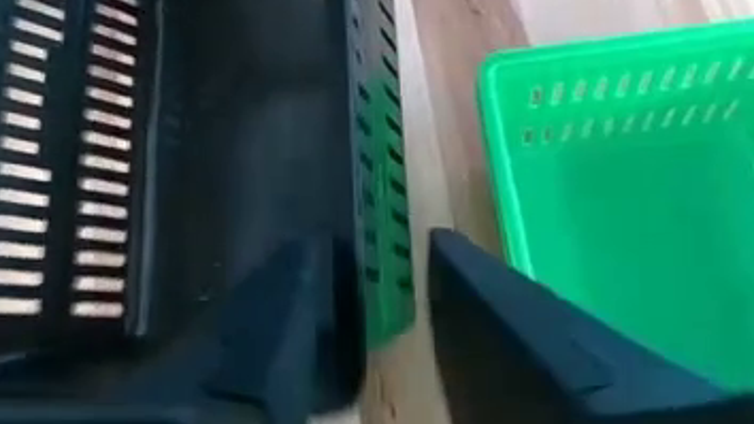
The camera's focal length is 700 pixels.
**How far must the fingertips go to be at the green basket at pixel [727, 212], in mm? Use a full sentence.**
Distance from the claw tips to the green basket at pixel [727, 212] is estimated at 196 mm.

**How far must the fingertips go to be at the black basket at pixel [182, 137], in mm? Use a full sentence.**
Distance from the claw tips to the black basket at pixel [182, 137] is estimated at 129 mm.

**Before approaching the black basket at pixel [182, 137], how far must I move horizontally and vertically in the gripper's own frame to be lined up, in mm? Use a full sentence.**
To center the black basket at pixel [182, 137] on the tool axis, the gripper moves 52 mm left and 22 mm down.

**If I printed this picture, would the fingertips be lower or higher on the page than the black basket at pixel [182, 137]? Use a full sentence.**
In the picture, the fingertips appear lower than the black basket at pixel [182, 137].

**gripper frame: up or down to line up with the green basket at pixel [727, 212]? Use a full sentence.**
In the end effector's frame, pointing straight at the green basket at pixel [727, 212] requires the gripper to move down.

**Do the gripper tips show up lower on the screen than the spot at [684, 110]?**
Yes.

